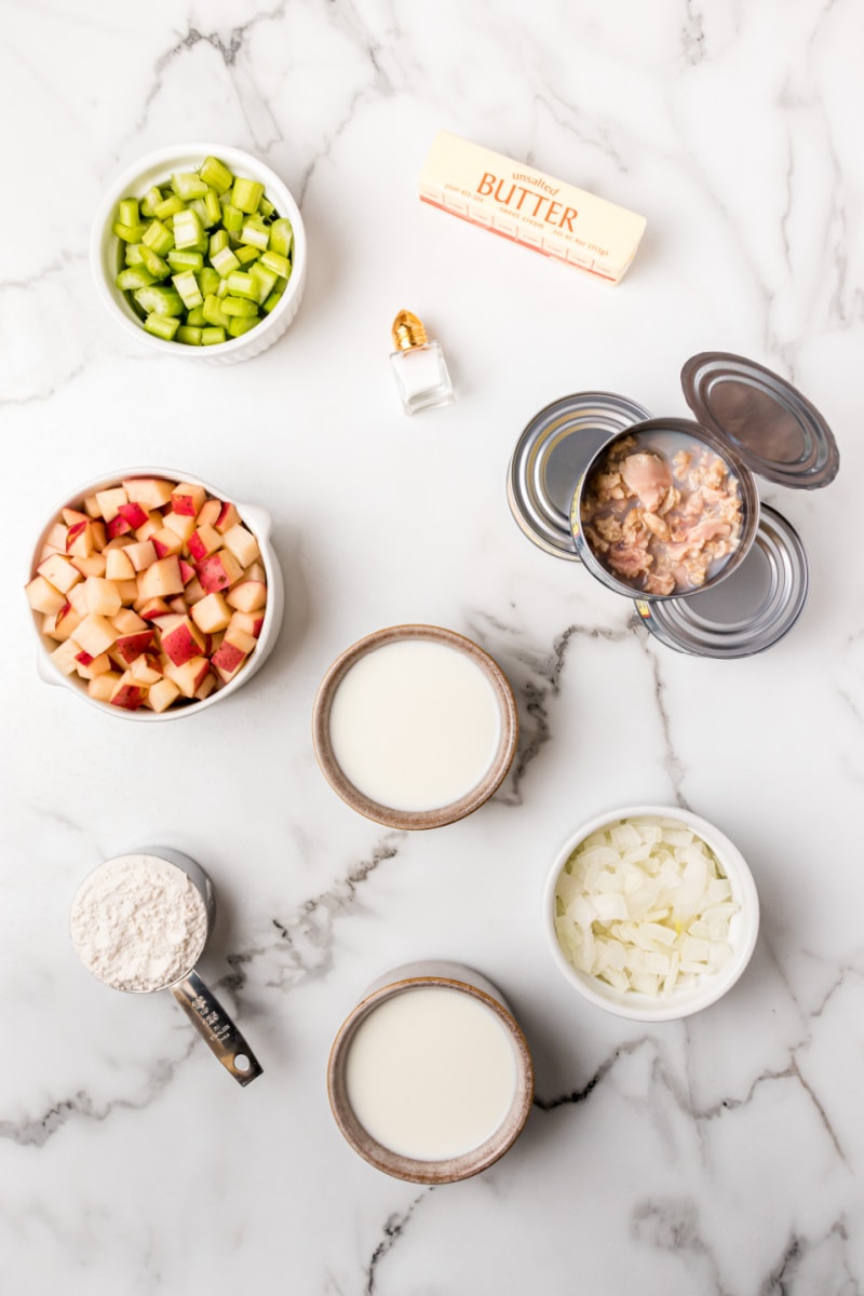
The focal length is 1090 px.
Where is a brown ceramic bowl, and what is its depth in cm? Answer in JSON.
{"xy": [454, 1162], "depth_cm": 54.6}
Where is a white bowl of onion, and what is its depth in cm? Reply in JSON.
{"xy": [651, 913], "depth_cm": 55.6}
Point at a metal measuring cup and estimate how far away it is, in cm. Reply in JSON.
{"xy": [196, 986], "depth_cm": 54.4}
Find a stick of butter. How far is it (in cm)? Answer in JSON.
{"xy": [531, 206], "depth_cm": 55.8}
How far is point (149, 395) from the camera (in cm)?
58.6
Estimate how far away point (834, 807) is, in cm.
58.7
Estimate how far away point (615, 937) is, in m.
0.559
